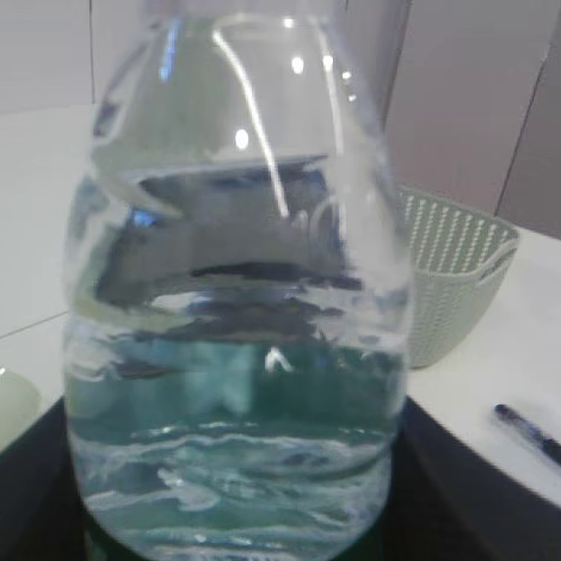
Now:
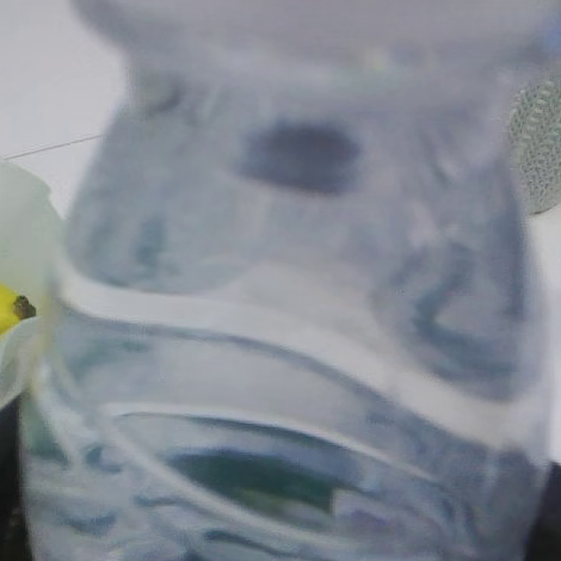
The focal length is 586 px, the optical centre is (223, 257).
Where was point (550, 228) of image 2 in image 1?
[433, 380]
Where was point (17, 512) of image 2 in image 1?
on the gripper
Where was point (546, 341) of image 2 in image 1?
hidden
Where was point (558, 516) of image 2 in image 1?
on the gripper
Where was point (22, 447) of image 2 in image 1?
on the gripper
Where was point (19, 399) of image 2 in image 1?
on the gripper
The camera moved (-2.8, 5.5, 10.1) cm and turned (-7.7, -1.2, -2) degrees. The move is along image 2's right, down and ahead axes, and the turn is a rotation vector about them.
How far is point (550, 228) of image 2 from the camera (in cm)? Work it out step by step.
Same point in image 1: (433, 380)
Lens distortion: small
Without the rotation = (433, 380) rotated by (7.7, 1.2, 2) degrees = (440, 308)
Parallax in x = 440 − 550 = -110 px
Pixels from centre = 440 − 223 = 217 px
Depth = (focal length × move right − pixels from centre × move ahead) / parallax = (586 × (-2.8) − 217 × 10.1) / (-110) = (-1640.8 − 2191.7) / (-110) = -3832.5 / (-110) = 34.8 cm
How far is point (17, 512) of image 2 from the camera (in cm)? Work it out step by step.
Same point in image 1: it moves with the camera, so can't triangulate
Depth by eye ≈ 8.8 cm
